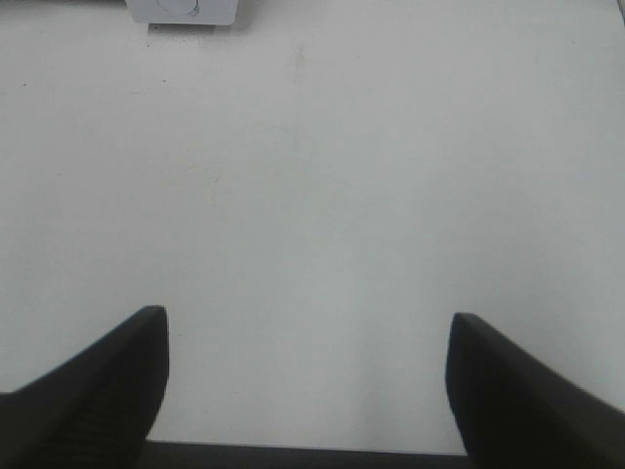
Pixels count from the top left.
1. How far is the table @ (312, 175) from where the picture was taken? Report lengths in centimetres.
39
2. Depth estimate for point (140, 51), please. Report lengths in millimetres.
446
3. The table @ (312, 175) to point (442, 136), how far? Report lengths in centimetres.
11
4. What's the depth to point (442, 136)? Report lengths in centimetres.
41
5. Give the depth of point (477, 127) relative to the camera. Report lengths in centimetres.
41
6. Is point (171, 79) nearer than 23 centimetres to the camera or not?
No.
